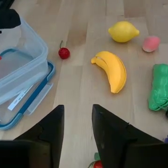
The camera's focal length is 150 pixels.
Give the two-axis move, ignoring depth, that centers the gripper on the cherry at [63, 52]. Measure in m.
Answer:
0.015 meters to the left, 0.009 meters up
Gripper needs to go left or right to reach the banana at [113, 70]?
Answer:
right
Please identify which of the green pea pod at [161, 86] and the lemon at [123, 32] is closest to the gripper fingertips.
Answer:
the green pea pod
